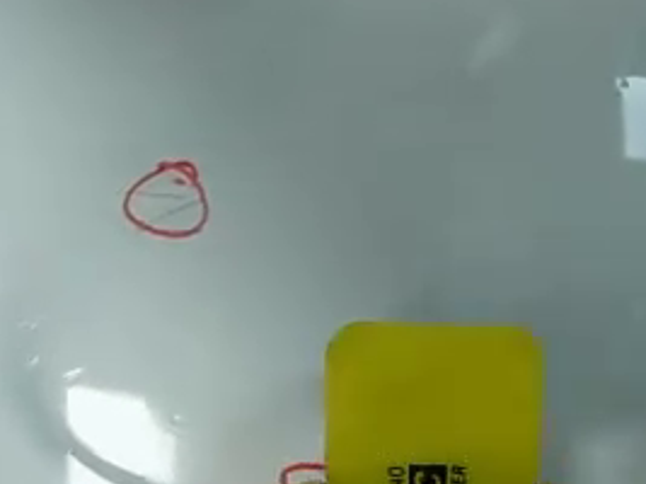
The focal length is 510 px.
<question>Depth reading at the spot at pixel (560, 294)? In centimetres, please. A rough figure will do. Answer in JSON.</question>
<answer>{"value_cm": 16}</answer>
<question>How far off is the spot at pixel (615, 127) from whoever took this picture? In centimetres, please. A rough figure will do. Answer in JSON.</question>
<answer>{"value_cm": 16}</answer>
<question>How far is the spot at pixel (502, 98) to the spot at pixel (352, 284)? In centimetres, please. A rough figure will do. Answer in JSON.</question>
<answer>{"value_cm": 9}</answer>
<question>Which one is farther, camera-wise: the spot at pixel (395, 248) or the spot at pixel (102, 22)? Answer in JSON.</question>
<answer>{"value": "spot at pixel (102, 22)"}</answer>
